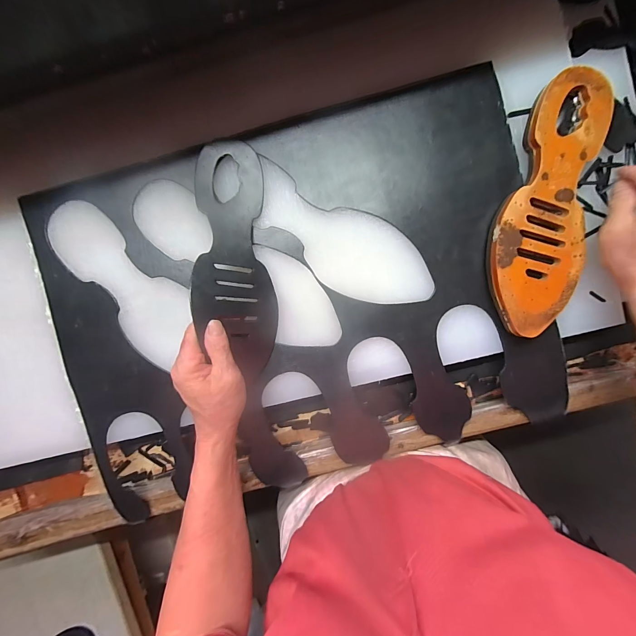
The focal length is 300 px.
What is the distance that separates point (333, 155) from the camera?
35.7cm

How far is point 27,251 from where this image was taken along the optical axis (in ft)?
1.192

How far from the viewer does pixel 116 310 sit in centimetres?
36.6

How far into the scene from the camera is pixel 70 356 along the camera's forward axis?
36.9cm

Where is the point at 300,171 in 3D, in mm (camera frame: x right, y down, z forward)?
(-20, -175, 358)

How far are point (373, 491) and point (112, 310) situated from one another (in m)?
0.363

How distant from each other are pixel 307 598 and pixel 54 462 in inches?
15.77

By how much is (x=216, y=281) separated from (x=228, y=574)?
0.998 ft

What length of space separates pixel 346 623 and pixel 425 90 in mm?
508

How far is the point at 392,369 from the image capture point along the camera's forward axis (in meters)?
0.366

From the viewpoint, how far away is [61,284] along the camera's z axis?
0.367 metres

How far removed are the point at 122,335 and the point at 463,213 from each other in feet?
1.431

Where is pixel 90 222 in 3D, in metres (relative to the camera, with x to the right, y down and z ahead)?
(-0.276, -0.116, 0.364)

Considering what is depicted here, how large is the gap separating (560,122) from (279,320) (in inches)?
15.52

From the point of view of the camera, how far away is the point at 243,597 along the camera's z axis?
31.8cm

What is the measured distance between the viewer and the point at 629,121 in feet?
1.202

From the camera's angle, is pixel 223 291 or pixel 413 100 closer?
pixel 223 291

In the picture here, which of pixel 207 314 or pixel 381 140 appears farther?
pixel 381 140

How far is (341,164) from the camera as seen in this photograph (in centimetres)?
35.7

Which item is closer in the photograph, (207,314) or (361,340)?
(207,314)

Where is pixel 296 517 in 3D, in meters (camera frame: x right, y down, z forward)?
(-0.028, 0.265, 0.400)
